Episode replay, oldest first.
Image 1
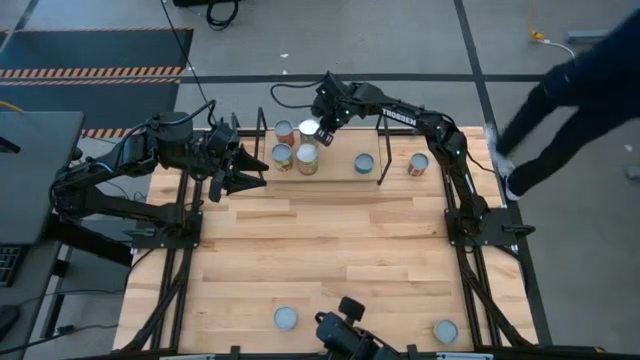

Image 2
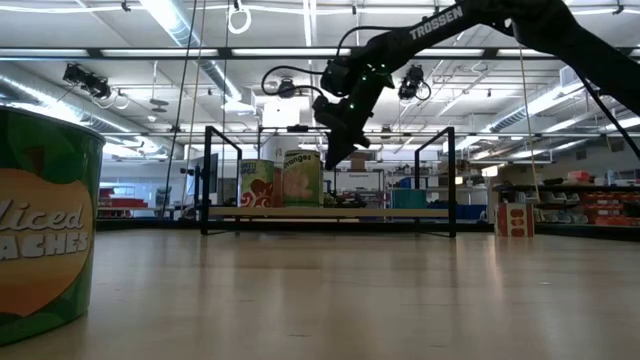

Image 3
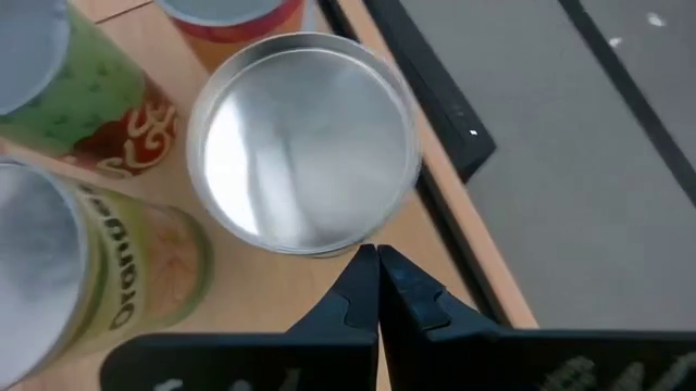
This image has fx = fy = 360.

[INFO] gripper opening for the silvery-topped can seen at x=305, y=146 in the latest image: 7.1cm.
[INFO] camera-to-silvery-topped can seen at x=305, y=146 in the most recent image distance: 11.1cm.
